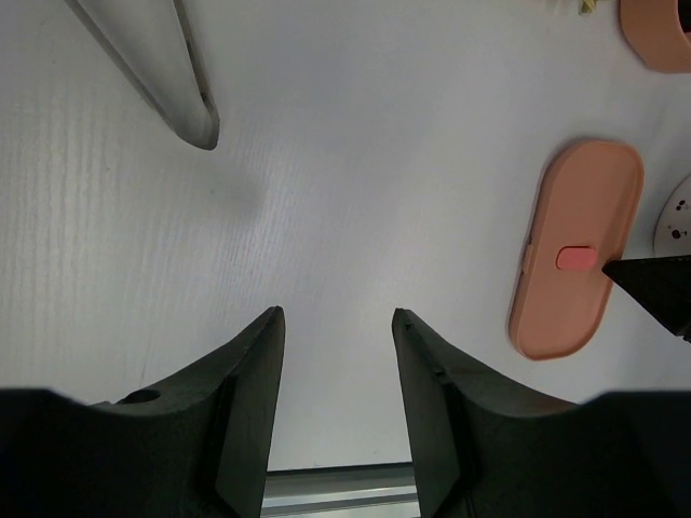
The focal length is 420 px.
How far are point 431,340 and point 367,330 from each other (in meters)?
0.19

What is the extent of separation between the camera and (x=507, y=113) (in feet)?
0.94

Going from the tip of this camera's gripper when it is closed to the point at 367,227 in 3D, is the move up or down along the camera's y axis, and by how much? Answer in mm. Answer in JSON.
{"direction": "up", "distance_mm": 43}

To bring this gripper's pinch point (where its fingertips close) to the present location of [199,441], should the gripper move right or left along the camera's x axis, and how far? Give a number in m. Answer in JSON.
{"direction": "left", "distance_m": 0.020}

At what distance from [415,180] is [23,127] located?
213 millimetres

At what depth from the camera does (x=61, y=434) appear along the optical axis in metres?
0.04

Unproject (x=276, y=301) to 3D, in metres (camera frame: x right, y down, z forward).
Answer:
(-0.045, 0.024, 0.268)

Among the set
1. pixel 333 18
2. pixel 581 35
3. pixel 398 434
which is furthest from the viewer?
pixel 398 434

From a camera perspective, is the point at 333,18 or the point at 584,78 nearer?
the point at 333,18

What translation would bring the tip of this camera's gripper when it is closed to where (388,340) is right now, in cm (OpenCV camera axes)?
(3.2, 3.8, 16.2)

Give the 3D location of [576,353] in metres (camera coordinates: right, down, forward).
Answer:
(0.219, 0.086, 0.399)

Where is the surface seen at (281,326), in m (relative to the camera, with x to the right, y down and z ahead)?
(-0.022, 0.021, 0.141)

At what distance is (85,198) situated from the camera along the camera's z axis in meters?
0.21

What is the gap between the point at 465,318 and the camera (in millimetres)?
332

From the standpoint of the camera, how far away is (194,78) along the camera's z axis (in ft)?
0.70

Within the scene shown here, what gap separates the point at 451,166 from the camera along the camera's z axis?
284 mm

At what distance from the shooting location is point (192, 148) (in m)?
0.22

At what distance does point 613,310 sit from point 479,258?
0.18 m

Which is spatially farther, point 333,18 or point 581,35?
point 581,35

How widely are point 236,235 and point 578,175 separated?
0.26 m

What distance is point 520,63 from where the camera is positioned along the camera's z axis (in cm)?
27.9

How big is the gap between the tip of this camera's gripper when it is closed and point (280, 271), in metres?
0.12

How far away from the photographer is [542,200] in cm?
32.2

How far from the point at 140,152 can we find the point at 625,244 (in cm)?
38.3

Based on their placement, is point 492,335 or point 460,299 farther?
point 492,335

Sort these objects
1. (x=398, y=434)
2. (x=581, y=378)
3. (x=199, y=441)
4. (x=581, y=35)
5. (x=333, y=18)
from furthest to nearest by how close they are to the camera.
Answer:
(x=581, y=378), (x=398, y=434), (x=581, y=35), (x=333, y=18), (x=199, y=441)

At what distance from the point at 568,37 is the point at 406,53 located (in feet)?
0.41
